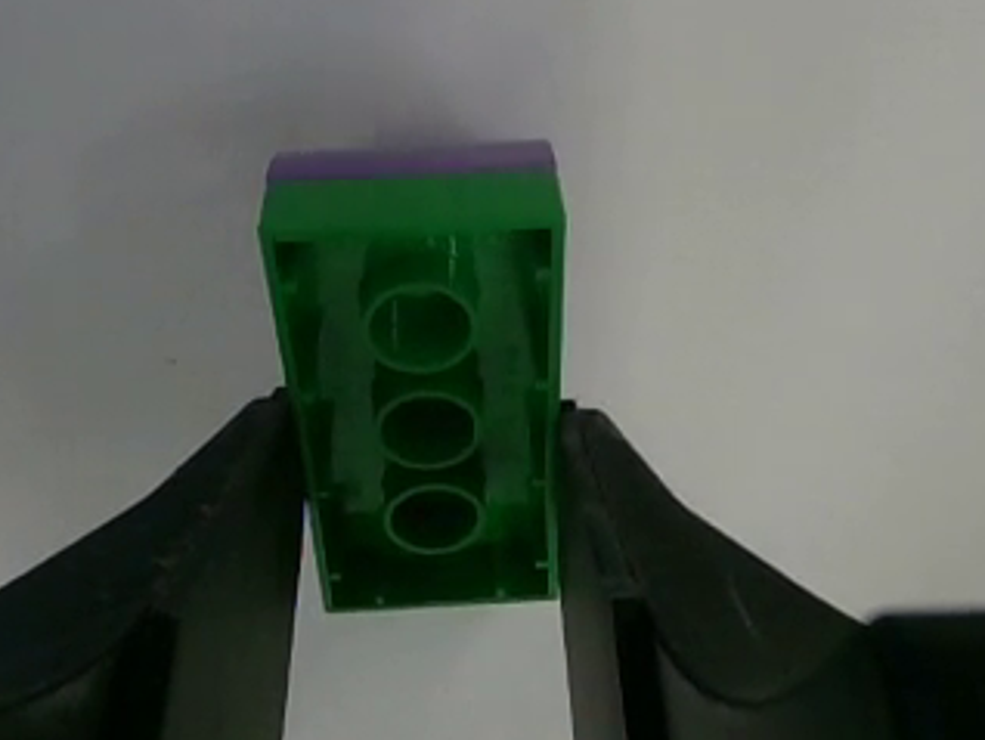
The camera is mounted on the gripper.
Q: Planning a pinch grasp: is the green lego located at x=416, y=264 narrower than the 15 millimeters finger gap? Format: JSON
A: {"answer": false}
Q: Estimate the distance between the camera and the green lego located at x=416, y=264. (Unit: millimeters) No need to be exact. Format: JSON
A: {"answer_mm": 131}
